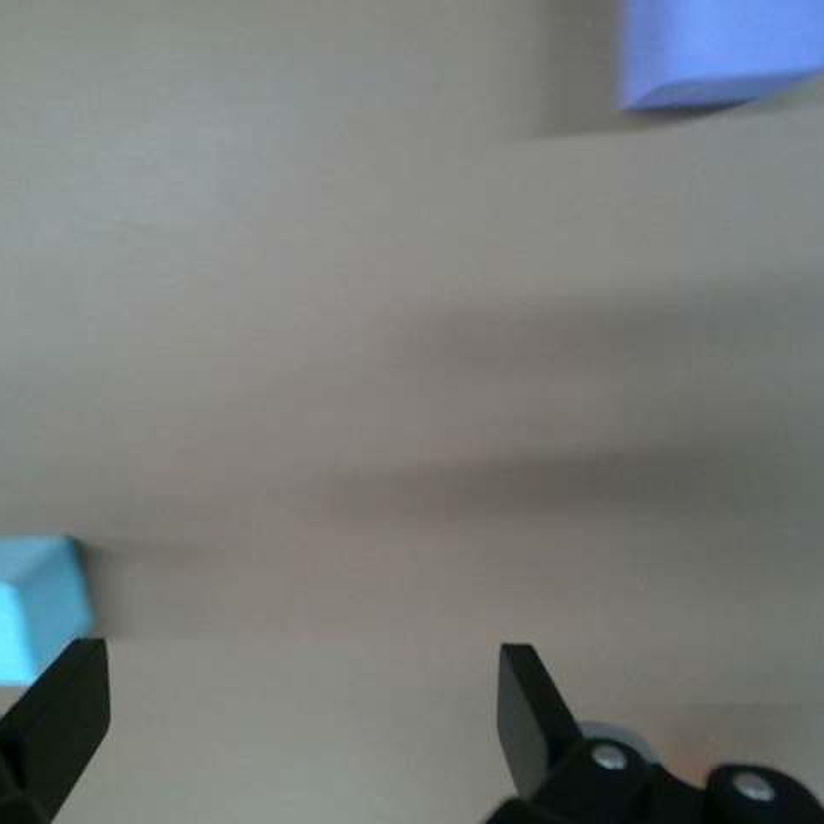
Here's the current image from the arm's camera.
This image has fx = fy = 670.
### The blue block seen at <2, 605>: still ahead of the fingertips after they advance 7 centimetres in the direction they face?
yes

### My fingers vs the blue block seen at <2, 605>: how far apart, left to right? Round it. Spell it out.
seventeen centimetres to the left

